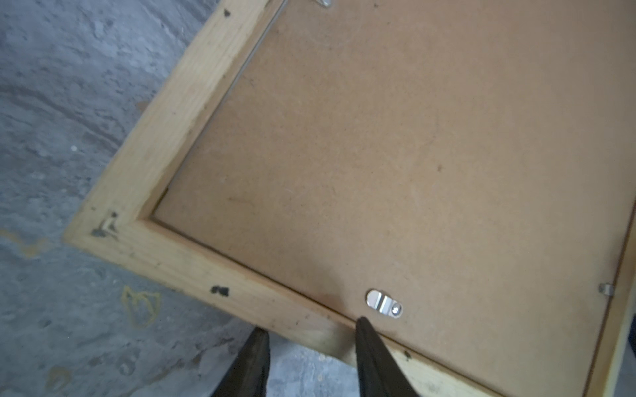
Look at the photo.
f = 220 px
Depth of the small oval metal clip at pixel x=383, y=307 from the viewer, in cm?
11.4

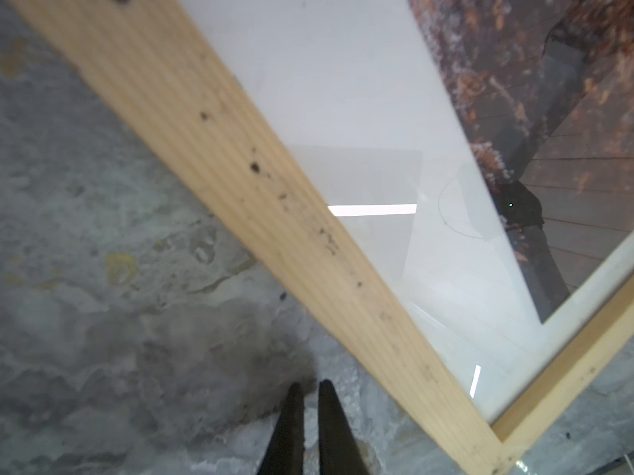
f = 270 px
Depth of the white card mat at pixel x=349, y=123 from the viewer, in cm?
7.5

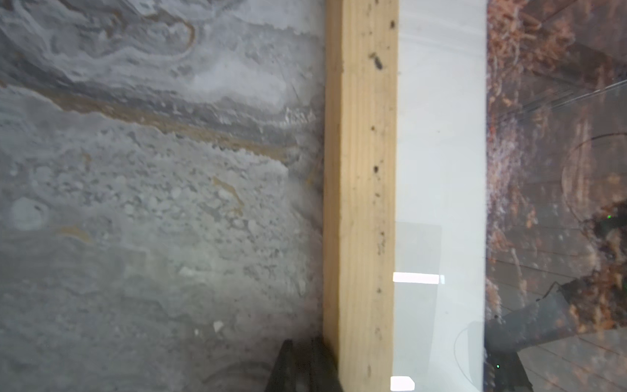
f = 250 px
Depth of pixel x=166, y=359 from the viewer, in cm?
8.4

